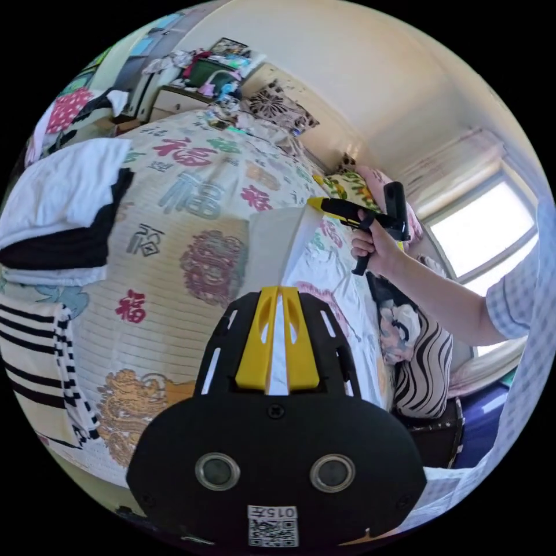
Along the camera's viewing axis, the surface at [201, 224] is 32.4 centimetres out.
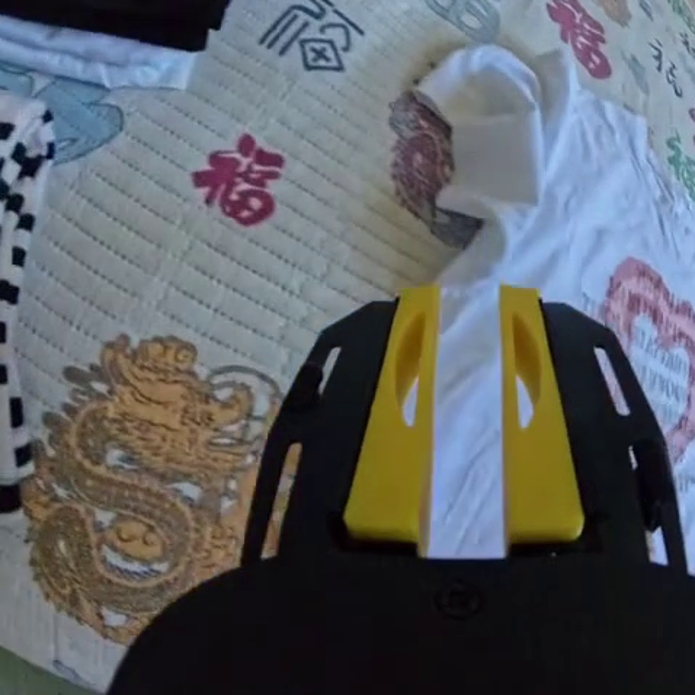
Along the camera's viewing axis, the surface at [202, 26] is 17.4 centimetres out.
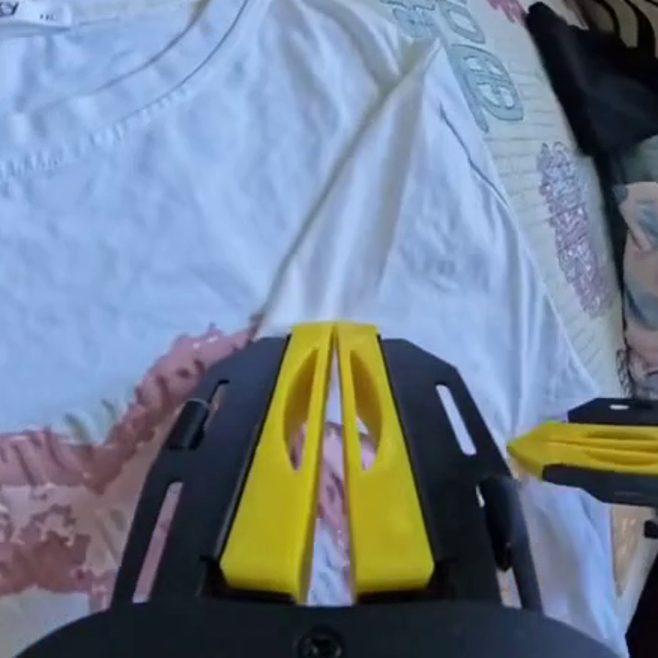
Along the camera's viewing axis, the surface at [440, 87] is 24.5 centimetres out.
